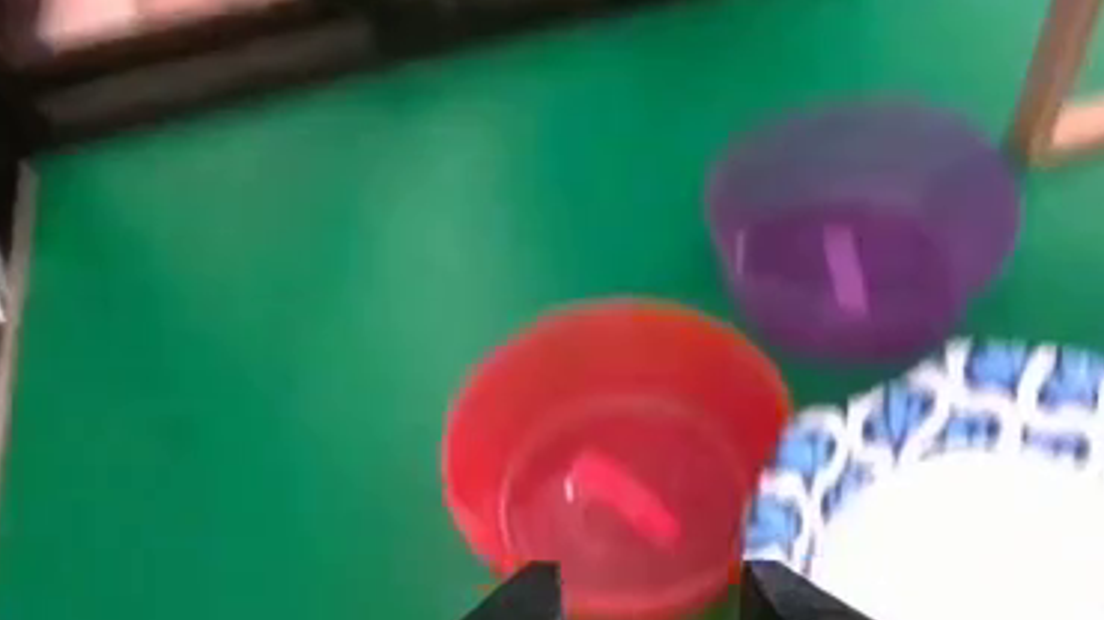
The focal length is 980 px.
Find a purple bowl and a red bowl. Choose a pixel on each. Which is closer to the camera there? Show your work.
Purple bowl: pixel (860, 201), depth ≈ 42.0 cm
Red bowl: pixel (616, 421), depth ≈ 37.5 cm
Comparison: 37.5 < 42.0
Closer: red bowl
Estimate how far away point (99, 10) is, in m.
0.551
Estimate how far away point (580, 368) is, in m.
0.368
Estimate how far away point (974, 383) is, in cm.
32.5
